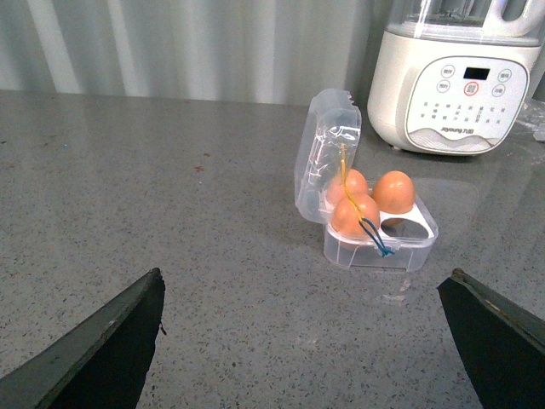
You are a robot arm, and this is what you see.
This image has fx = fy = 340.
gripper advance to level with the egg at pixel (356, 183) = 21.6 centimeters
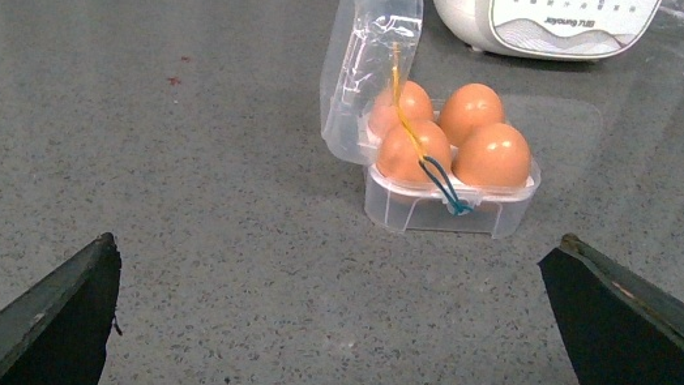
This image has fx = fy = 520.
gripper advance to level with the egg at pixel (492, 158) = 17.0 centimeters
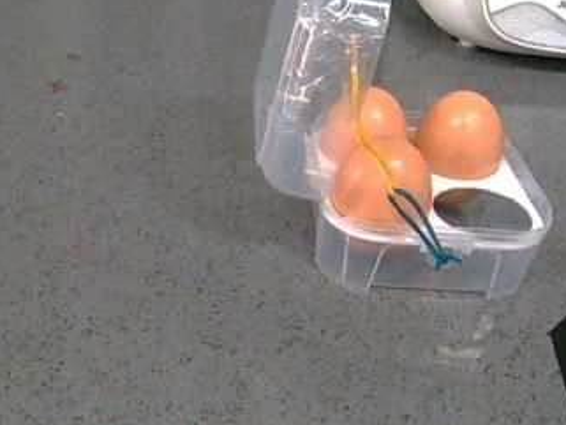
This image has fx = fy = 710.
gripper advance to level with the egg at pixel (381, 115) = 21.7 centimeters
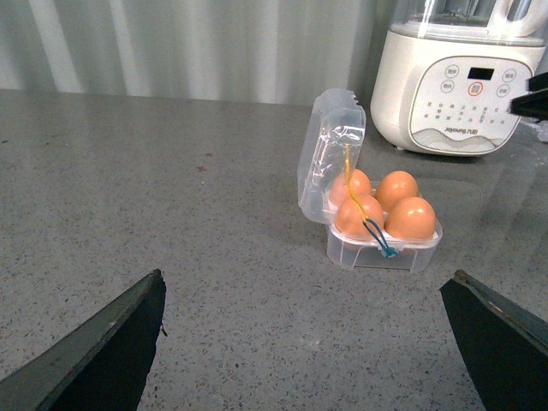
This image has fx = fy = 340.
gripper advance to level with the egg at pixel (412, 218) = 17.0 centimeters
